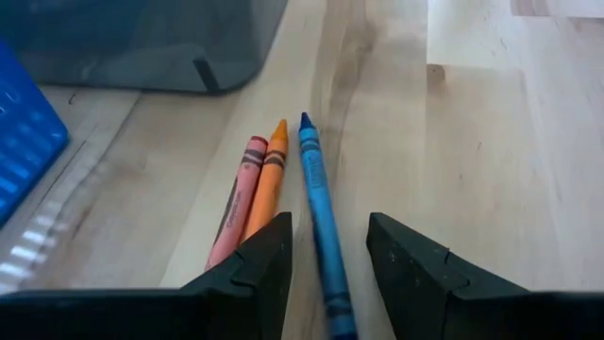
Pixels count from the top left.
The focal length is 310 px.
1. If you ran np.flipud on the photo, which side would the grey bin at (181, 45) appear on, right or left?
[A] left [B] right
[A]
2. If pixel rows were numbered from the bottom of the photo upward, which of the blue crayon at (336, 296) or the red crayon at (248, 174) would sit on a lower-numbered row?
[A] the blue crayon [B] the red crayon
[A]
